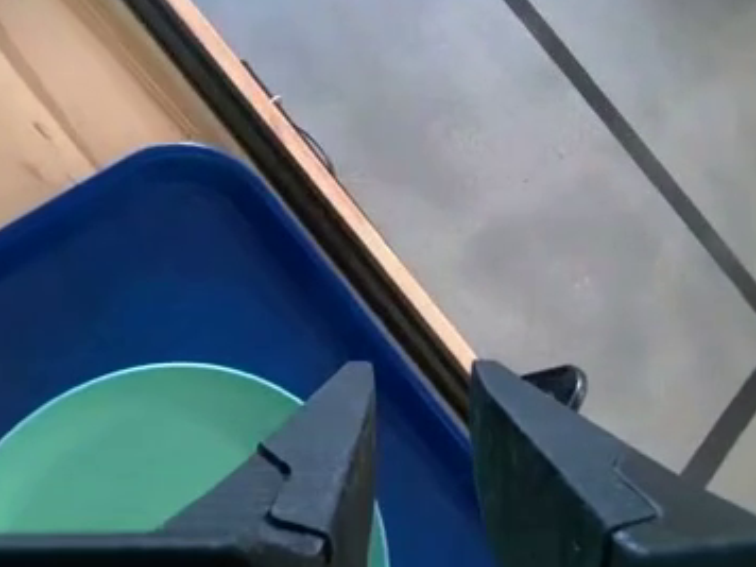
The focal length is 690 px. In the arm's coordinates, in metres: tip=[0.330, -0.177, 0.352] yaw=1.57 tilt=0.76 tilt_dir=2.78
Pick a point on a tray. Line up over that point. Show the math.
Tray: pixel (160, 268)
Spot straight below the gripper: (194, 484)
Offset right in the picture ≈ -0.034 m
Offset up in the picture ≈ 0.138 m
Picture right, in the arm's axes = (cos(yaw), sin(yaw)) = (cos(1.57), sin(1.57)) = (0.001, 1.000)
Picture up, in the arm's axes = (-sin(yaw), cos(yaw)) = (-1.000, 0.001)
Move = offset right · picture right + offset up · picture up = -0.034 · (0.001, 1.000) + 0.138 · (-1.000, 0.001) = (-0.138, -0.034) m
Goal = tip + move = (0.330, -0.177) + (-0.138, -0.034) = (0.192, -0.211) m
Length of the move = √((-0.138)² + (-0.034)²) = 0.142 m
Lined up before moving (within 0.02 m)? 0.142 ≥ 0.02, so no
